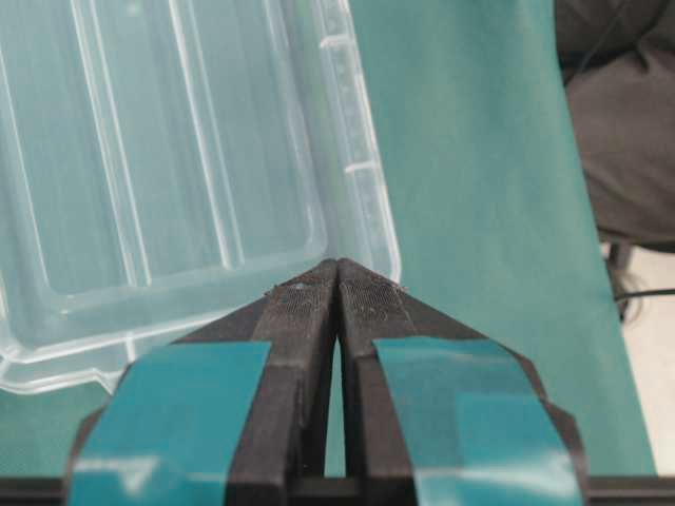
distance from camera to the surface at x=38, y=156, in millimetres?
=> 310 mm
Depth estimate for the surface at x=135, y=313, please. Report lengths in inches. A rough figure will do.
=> 12 in
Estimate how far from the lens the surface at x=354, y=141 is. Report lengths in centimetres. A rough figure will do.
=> 32 cm
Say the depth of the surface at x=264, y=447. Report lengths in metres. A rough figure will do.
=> 0.07 m
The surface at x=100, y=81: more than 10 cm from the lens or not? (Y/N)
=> Y
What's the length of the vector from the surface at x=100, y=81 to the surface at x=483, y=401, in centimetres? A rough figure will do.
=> 29 cm
